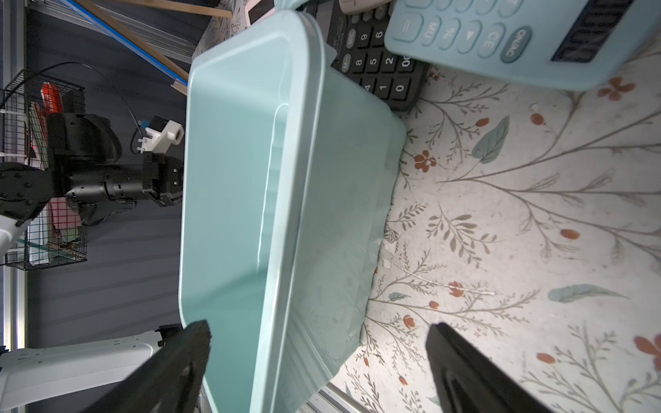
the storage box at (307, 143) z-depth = 11.3 cm.
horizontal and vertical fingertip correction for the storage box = Left: 0.8 cm; up: 6.1 cm.
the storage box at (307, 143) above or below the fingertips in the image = Above.
